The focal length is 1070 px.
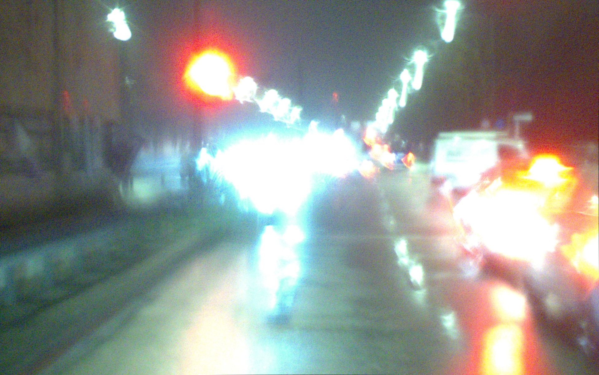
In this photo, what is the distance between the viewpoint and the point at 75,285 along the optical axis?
11.3 metres

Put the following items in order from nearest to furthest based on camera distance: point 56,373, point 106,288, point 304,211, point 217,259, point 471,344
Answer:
point 56,373
point 471,344
point 106,288
point 217,259
point 304,211

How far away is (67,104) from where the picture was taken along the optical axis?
1368 centimetres

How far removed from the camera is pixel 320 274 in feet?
44.4

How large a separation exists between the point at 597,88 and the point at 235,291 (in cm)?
3115

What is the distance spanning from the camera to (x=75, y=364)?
25.8ft

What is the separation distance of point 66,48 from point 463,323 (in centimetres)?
683

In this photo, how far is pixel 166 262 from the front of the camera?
13.9 meters

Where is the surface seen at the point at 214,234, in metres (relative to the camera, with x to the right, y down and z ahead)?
(-1.41, 0.87, 18.29)

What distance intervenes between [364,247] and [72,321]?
8637mm

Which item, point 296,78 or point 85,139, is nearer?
point 85,139

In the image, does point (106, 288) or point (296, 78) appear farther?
point (296, 78)

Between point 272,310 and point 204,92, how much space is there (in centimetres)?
1373

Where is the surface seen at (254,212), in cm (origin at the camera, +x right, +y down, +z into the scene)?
(-96, 64, 2359)

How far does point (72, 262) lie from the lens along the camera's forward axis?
13.4 m

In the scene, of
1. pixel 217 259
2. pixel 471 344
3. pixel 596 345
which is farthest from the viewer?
pixel 217 259

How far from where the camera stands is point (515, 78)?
6630 cm

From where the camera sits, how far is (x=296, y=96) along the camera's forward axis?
5682 centimetres

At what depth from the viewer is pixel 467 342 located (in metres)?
8.72

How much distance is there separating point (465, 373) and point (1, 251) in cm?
373

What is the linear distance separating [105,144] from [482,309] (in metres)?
7.18

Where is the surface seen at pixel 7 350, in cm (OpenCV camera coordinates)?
(-204, 116, 751)

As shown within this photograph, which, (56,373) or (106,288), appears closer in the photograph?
(56,373)
